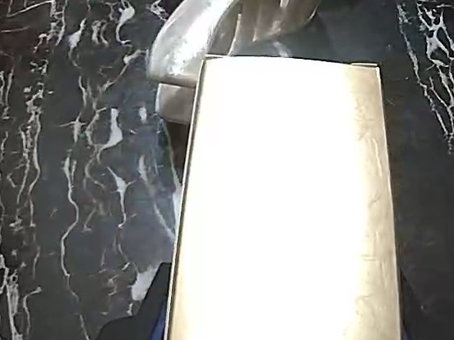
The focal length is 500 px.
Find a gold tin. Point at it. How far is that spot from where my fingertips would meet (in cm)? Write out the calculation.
Where the fingertips would meet: pixel (274, 279), depth ~ 13.1 cm
Gold tin: pixel (282, 283), depth ~ 9.2 cm
Ahead = object depth - fingertip depth = 9.2 - 13.1 = -3.9 cm
Right of the fingertips ~ 0.2 cm
Down from the fingertips ~ -1.0 cm
Total distance = sqrt(ahead**2 + right**2 + down**2) = sqrt((-3.9)**2 + 0.2**2 + (-1.0)**2) = 4.0 cm
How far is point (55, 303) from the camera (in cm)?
12.3
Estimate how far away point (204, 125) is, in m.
0.110
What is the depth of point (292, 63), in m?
0.120
